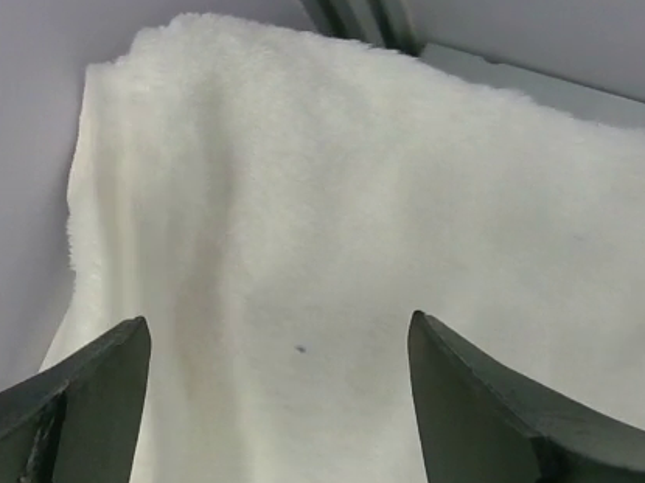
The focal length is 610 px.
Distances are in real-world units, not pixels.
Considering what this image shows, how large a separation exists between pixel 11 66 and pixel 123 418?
113mm

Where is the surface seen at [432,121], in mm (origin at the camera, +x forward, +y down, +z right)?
(197, -38, 35)

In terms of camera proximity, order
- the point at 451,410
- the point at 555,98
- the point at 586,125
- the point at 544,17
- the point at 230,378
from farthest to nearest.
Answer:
the point at 555,98 > the point at 544,17 > the point at 230,378 > the point at 586,125 > the point at 451,410

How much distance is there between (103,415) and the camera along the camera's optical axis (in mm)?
108

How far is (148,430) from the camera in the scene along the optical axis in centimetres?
19.9

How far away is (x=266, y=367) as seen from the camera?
8.02 inches

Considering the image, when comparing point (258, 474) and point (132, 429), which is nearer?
point (132, 429)

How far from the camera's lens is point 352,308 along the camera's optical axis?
0.201m

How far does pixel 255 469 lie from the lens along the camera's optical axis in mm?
209

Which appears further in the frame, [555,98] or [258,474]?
[555,98]

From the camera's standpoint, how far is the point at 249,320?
202 millimetres

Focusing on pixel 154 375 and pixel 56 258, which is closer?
pixel 154 375

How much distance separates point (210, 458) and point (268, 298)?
0.062 meters

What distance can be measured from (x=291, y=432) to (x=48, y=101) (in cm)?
13.5

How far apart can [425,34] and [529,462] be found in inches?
9.96

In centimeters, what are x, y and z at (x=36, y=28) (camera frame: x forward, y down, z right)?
(17.4, -6.3, -8.4)

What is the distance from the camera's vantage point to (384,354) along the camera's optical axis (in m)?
0.202

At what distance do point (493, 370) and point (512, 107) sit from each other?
0.351 ft

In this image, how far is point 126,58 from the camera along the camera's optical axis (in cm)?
19.9

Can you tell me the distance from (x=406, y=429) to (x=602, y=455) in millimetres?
136

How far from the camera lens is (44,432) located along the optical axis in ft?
0.268

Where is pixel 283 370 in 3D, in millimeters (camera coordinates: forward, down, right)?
(203, 43, -13)

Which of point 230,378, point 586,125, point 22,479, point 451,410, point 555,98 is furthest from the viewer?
point 555,98
